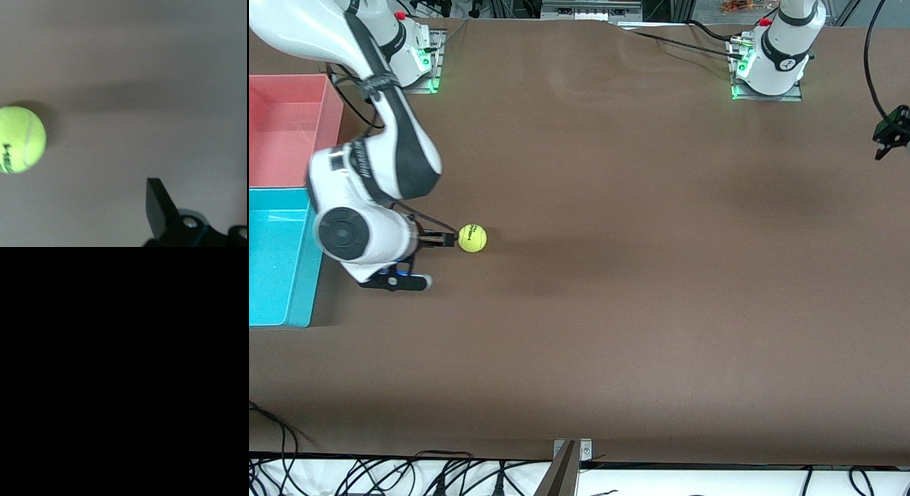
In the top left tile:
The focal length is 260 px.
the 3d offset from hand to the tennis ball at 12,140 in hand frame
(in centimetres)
5.9 cm left, 0.3 cm up, 8.0 cm forward.

